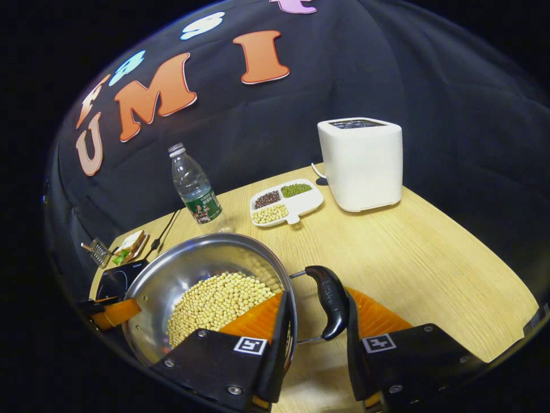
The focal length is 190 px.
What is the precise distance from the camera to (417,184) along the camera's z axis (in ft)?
1.783

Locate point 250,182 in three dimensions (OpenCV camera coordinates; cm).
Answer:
(-9.0, -9.7, 64.2)

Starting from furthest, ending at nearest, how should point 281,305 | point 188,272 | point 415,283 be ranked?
point 188,272 → point 415,283 → point 281,305

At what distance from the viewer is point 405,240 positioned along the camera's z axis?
0.643ft

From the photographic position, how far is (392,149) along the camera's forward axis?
0.207 m

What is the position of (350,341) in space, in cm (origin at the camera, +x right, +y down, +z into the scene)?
(3.4, 7.9, 6.3)

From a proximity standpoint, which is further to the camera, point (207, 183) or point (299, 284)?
point (207, 183)

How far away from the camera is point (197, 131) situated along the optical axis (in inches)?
20.76

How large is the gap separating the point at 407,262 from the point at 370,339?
161 millimetres

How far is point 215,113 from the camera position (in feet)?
1.661

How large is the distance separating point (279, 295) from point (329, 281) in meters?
0.042

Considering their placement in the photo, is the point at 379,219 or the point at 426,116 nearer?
the point at 379,219

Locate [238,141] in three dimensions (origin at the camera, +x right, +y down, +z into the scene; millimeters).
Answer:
(-128, -239, 567)

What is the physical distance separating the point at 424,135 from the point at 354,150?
0.478m

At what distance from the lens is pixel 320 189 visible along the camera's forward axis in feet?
1.302

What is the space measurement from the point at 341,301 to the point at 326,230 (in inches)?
6.98

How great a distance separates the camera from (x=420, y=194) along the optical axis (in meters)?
0.548

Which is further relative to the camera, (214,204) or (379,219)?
(214,204)

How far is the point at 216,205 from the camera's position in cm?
32.1

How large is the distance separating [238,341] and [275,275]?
0.391 feet

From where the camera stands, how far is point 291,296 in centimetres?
12.4

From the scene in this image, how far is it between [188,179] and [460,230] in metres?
0.438

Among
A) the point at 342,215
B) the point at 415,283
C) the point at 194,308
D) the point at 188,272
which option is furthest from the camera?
the point at 342,215
